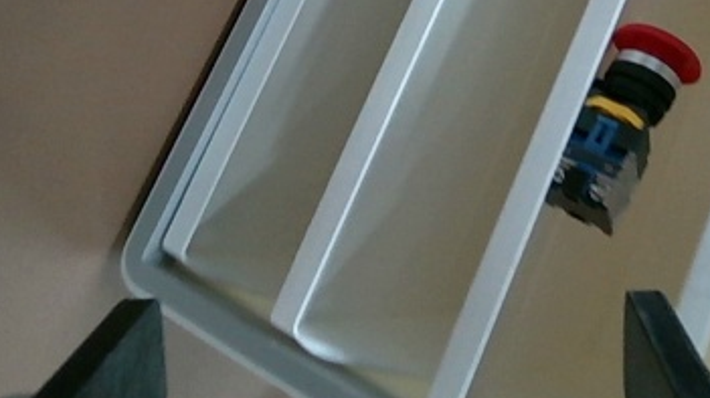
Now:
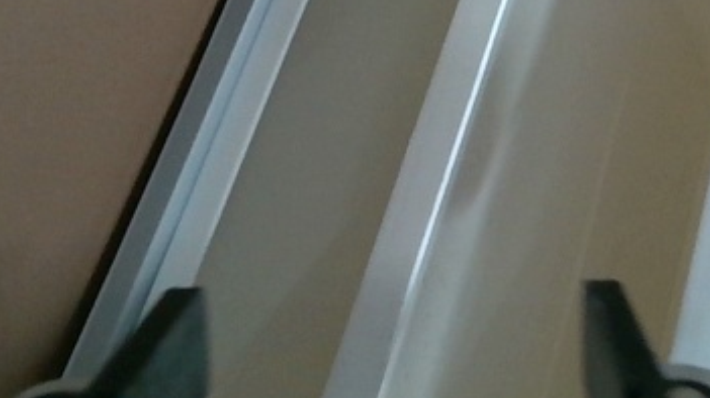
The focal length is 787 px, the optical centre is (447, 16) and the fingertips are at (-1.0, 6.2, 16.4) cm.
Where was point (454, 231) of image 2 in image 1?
[420, 82]
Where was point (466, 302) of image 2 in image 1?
[422, 125]
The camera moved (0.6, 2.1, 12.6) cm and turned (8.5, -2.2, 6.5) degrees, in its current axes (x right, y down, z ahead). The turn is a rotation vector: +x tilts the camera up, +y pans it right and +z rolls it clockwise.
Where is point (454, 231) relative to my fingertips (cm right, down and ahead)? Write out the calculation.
Same point in image 1: (420, 82)
Lens distortion: small, but the parallax is too slight for a reliable depth
Estimated depth ≈ 19.5 cm
Right of the camera = (x - centre x) · depth / focal length = (454 - 447) · 19.5 / 787 = 0.2 cm
Down from the camera = (y - centre y) · depth / focal length = (231 - 16) · 19.5 / 787 = 5.3 cm
Offset = (right, down, depth) - fingertips = (0.2, 5.3, 19.5) - (-1.0, 6.2, 16.4) = (1.2, -0.9, 3.1) cm
Between the fingers? no
